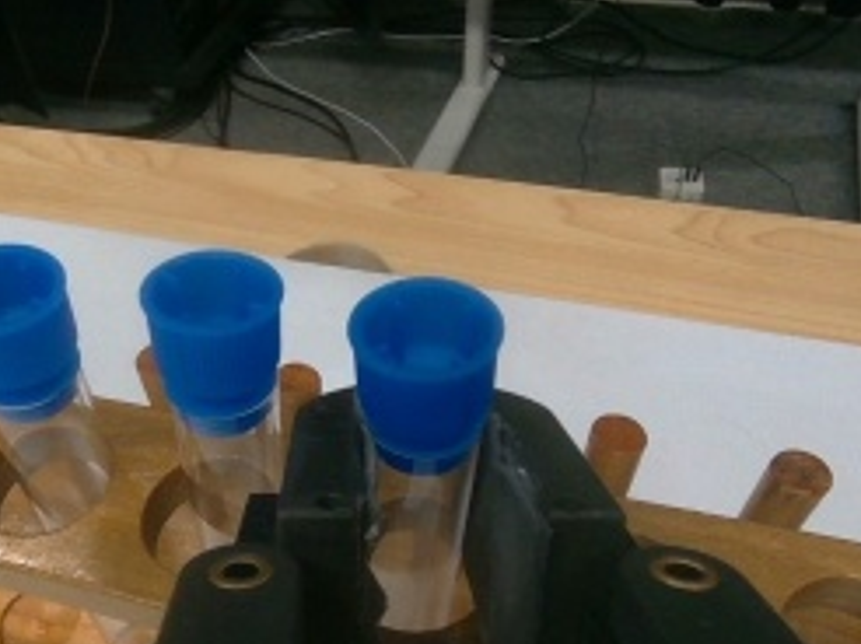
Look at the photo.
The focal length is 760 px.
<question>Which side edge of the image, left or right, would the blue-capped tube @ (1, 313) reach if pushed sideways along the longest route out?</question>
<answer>Right</answer>
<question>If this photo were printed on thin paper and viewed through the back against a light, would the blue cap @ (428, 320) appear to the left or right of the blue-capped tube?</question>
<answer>Left</answer>
